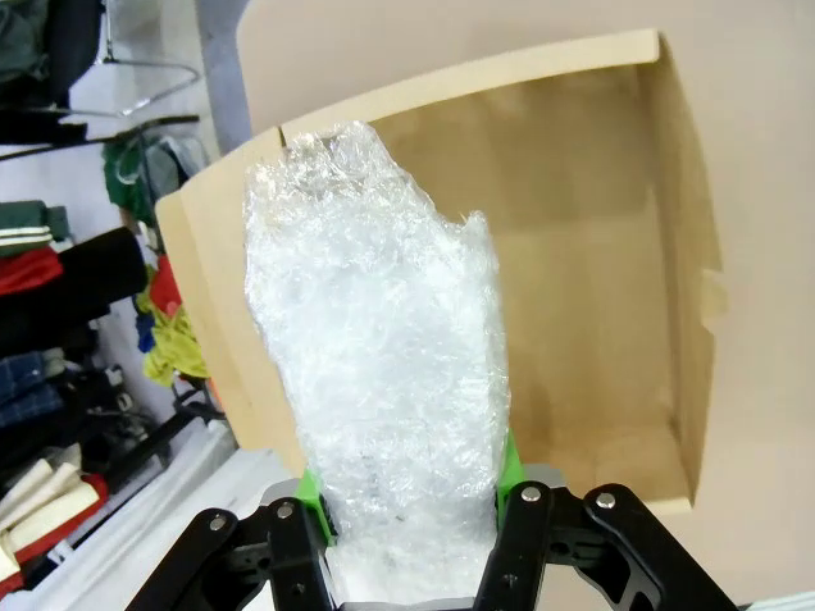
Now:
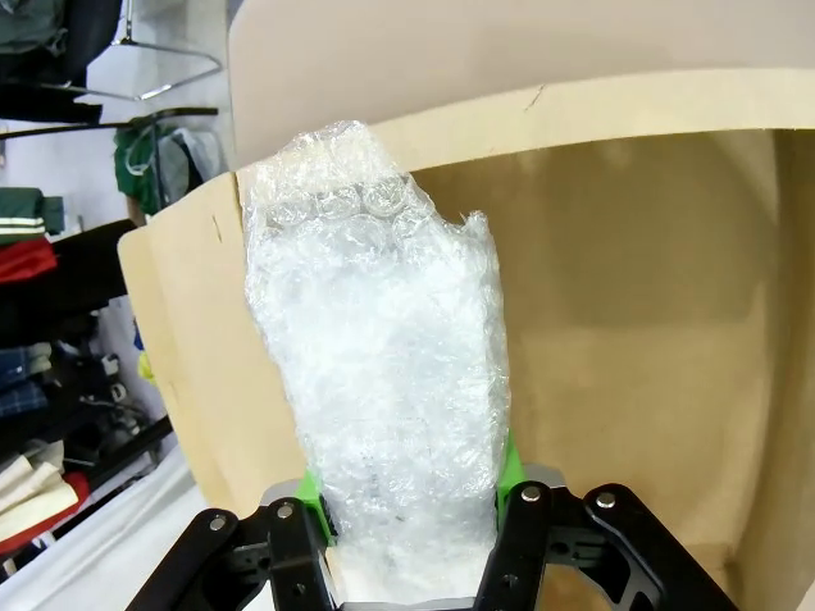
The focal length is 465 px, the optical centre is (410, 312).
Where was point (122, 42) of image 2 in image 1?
[104, 61]
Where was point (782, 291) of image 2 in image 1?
[655, 165]
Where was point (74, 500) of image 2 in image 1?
[96, 498]
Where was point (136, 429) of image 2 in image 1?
[144, 436]
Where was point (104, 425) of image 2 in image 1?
[113, 436]
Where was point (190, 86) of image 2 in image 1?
[170, 97]
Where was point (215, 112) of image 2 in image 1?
[197, 119]
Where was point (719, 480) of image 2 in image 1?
[644, 325]
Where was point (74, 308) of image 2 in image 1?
[81, 315]
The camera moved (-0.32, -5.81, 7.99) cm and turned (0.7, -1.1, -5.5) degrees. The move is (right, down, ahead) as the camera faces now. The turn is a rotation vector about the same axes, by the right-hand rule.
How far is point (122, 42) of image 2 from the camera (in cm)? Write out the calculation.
In image 1: (104, 61)
Lens distortion: too large to triangulate
Estimated depth ≈ 94.2 cm
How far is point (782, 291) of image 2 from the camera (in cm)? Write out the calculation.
In image 1: (655, 165)
Lens distortion: too large to triangulate
Estimated depth ≈ 15.1 cm
